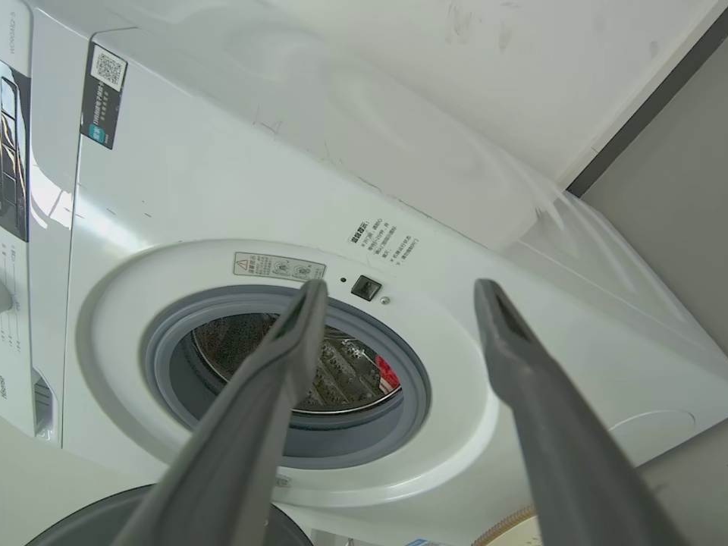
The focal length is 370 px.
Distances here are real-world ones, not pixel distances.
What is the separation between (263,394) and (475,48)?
2.746 ft

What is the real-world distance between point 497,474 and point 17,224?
600 millimetres

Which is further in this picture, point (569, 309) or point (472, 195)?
point (472, 195)

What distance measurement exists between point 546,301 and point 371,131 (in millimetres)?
231

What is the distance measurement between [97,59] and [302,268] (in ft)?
0.662

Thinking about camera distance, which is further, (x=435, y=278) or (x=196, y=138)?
(x=435, y=278)

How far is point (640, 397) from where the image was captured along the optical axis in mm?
380

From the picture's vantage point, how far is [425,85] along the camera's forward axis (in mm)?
772

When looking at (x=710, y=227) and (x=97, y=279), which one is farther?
(x=710, y=227)

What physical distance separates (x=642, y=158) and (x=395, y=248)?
743 millimetres

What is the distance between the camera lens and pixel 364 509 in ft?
1.947

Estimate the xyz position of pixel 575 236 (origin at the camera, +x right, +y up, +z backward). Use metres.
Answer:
(0.292, 0.050, -0.489)

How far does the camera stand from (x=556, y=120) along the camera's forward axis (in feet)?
2.556

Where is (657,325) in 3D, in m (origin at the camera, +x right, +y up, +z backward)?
(0.320, -0.058, -0.375)

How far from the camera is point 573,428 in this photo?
61 millimetres

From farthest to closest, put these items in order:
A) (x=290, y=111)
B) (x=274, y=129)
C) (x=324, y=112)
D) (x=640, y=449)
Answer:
(x=640, y=449), (x=324, y=112), (x=290, y=111), (x=274, y=129)

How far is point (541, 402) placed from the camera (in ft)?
0.223

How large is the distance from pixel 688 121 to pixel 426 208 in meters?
0.725

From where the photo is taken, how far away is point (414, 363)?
40.9 cm

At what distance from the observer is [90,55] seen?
23.9cm

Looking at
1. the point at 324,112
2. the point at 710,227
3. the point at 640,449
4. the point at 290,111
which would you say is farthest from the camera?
the point at 710,227

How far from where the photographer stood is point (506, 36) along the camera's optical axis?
2.288 feet

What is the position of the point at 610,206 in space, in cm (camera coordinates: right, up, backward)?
(53.8, 14.6, -76.3)
